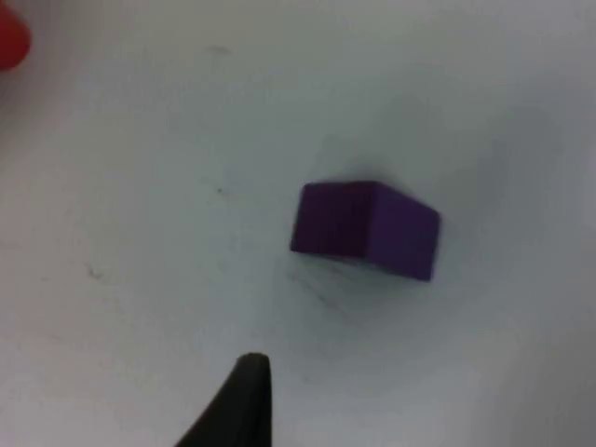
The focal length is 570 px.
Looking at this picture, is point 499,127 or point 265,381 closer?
point 265,381

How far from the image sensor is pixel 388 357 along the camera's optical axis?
230 mm

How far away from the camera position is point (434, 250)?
0.781ft

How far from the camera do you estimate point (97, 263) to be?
239mm

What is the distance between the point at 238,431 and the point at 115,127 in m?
0.20

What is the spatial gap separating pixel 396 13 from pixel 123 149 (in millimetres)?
138

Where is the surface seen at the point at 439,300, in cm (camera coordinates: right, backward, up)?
(5.9, -23.5, -2.5)

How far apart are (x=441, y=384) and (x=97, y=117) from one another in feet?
0.61

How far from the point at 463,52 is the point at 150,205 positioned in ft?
0.51

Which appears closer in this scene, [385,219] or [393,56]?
[385,219]

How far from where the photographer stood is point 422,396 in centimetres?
22.7

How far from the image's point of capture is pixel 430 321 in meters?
0.23

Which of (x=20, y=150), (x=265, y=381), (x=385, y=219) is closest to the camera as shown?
(x=265, y=381)

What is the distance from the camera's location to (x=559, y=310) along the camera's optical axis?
0.23 m

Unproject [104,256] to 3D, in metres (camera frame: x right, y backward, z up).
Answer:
(-0.081, -0.240, -0.007)

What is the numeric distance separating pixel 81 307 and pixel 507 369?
0.573ft

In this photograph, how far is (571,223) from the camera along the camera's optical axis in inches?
9.48

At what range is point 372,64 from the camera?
0.26 metres

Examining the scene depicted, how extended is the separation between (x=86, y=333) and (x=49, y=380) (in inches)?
0.89

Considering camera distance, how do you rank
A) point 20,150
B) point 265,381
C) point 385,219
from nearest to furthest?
1. point 265,381
2. point 385,219
3. point 20,150

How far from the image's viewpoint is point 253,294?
0.774ft

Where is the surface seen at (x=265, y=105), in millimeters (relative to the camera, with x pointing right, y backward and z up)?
(-14, -253, 60)
